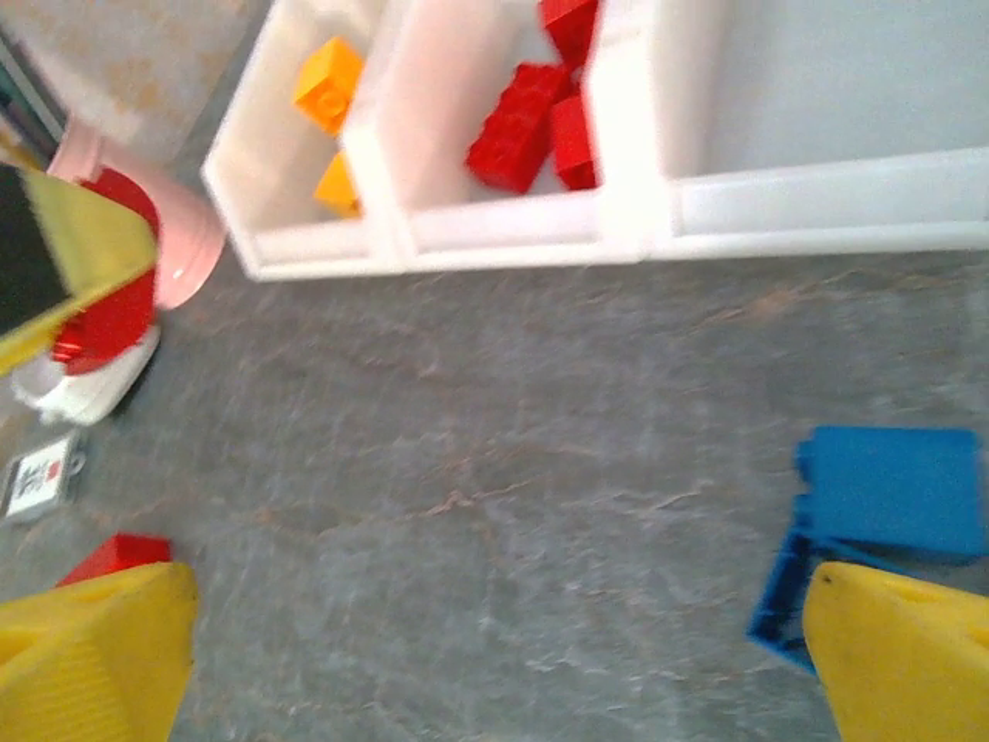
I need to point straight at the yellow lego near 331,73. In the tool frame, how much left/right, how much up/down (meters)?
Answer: Left by 0.096 m / up by 0.073 m
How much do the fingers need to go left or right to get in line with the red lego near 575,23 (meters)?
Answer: Right by 0.036 m
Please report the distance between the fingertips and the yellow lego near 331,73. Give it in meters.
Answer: ~0.329 m
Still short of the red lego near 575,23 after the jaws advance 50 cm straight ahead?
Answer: No
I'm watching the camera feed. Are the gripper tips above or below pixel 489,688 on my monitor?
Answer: Above
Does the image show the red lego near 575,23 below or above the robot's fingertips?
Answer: Above
